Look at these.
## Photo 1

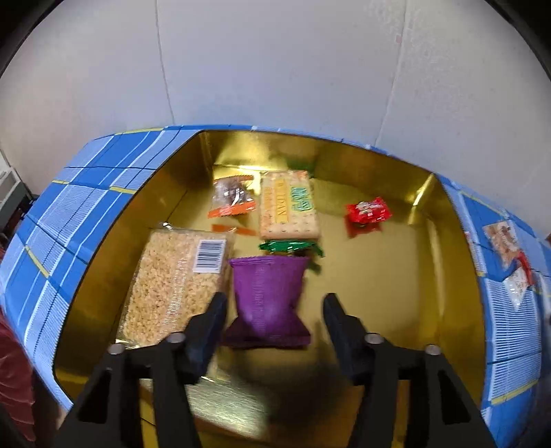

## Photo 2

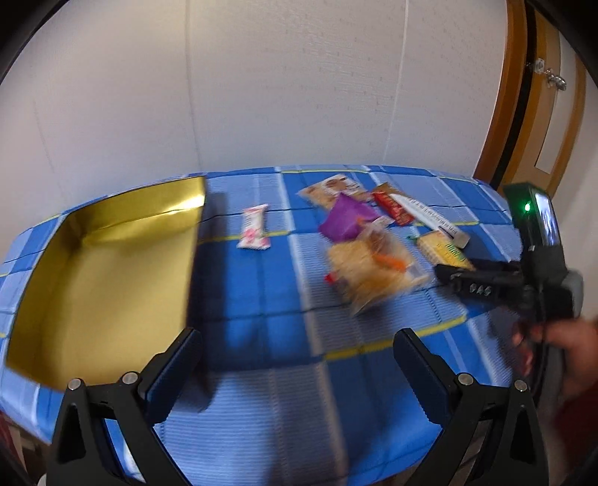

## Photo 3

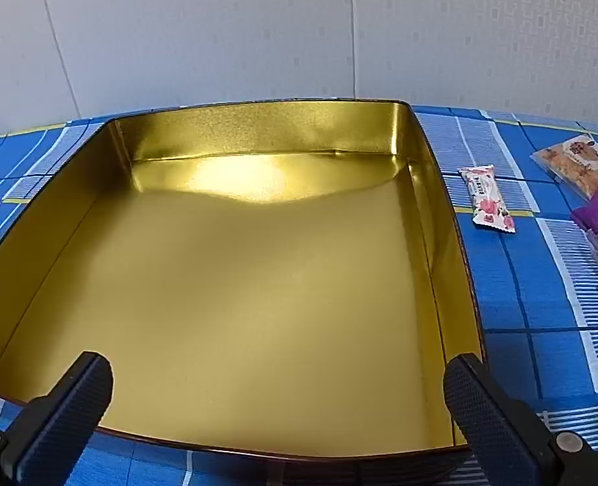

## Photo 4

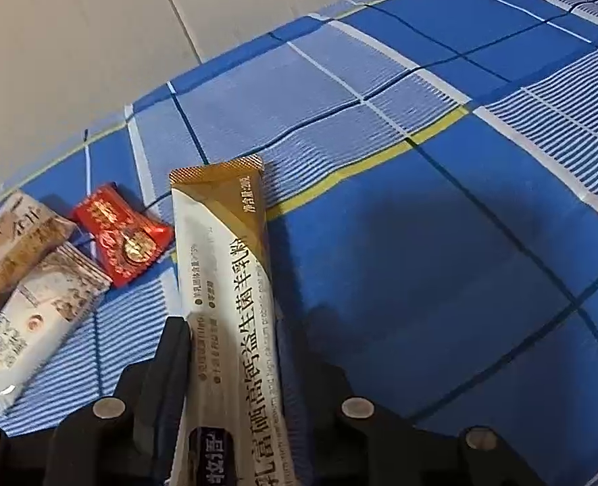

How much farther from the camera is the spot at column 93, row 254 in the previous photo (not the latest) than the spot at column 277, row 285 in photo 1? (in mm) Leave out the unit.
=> 150
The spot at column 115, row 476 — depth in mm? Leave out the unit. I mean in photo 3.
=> 151
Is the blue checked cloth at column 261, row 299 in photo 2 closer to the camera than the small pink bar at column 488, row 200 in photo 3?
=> yes
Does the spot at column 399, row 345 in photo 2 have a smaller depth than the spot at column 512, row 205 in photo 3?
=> yes
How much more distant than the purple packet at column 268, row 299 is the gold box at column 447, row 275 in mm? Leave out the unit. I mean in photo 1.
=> 21
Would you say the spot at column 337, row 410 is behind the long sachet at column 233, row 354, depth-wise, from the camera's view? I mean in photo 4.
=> no
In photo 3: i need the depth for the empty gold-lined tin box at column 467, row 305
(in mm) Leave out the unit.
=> 162
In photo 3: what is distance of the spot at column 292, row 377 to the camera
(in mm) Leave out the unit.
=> 196
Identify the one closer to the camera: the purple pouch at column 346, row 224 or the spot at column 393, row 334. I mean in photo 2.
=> spot at column 393, row 334
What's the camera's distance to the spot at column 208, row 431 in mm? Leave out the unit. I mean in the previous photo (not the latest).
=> 175
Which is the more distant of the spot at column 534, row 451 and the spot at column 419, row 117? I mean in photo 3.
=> spot at column 419, row 117
